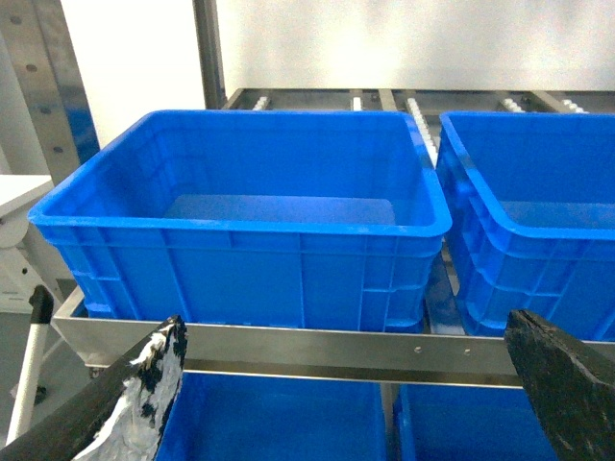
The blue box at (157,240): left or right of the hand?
Left
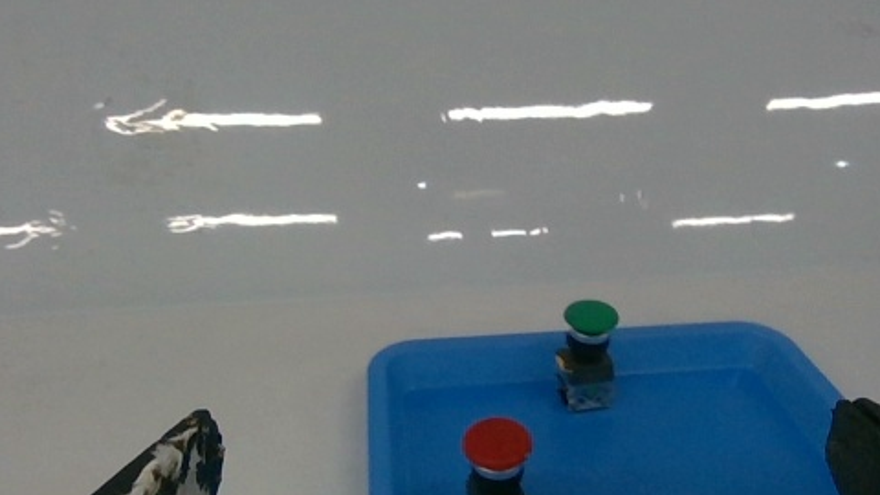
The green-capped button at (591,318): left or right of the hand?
Right
